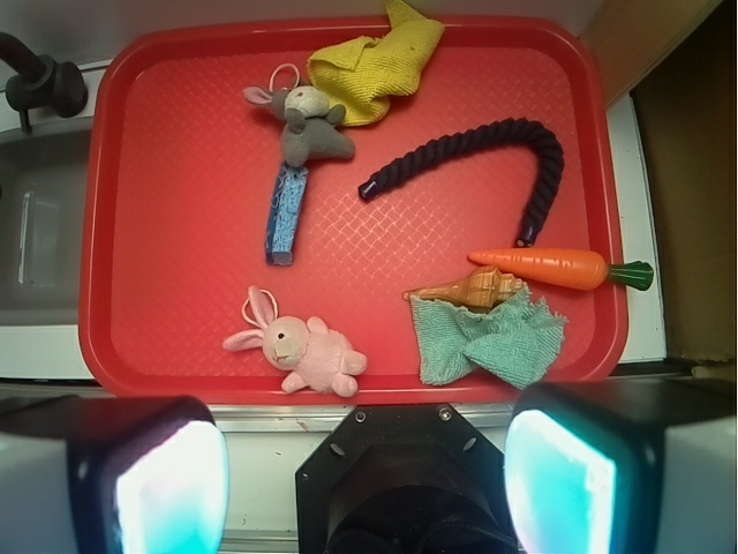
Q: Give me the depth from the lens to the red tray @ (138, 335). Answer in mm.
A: 289
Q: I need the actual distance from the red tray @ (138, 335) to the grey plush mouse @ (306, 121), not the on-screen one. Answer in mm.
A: 205
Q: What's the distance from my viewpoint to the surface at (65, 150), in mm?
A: 307
